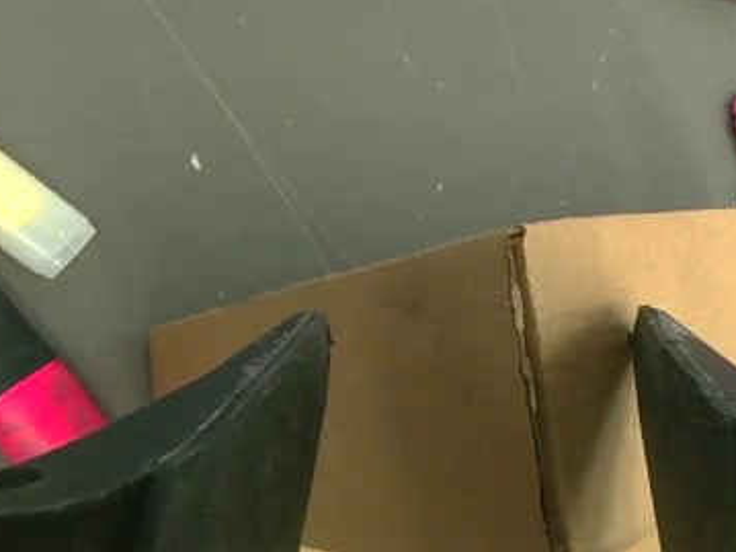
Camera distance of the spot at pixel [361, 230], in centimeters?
around 34.0 centimeters
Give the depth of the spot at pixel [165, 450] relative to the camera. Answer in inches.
around 3.5 inches
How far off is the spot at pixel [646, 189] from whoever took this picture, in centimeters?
around 44.5 centimeters
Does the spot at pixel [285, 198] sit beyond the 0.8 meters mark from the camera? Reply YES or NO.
NO
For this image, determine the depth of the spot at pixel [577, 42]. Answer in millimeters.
around 447 millimeters
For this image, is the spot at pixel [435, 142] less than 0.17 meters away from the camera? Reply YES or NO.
NO
